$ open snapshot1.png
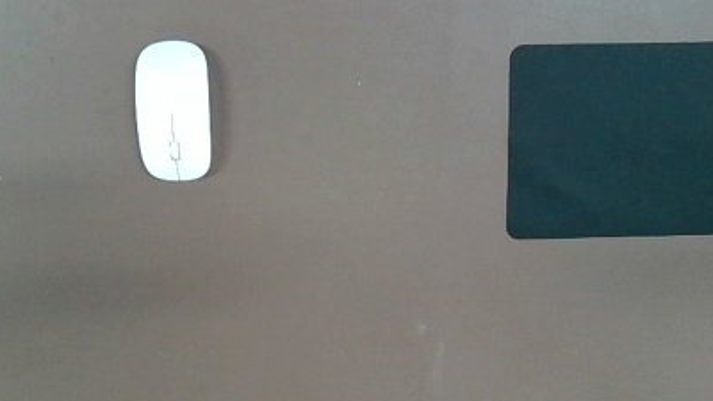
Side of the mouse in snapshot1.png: left.
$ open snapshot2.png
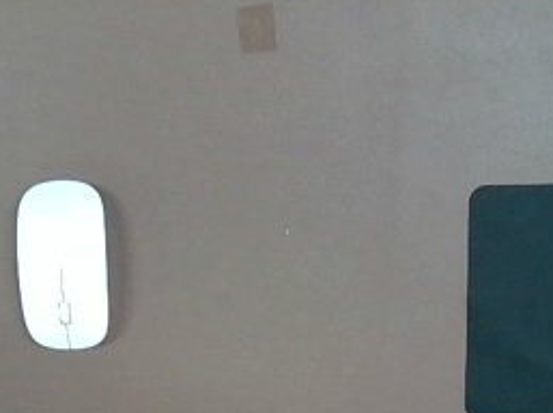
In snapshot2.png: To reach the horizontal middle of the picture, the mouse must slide right.
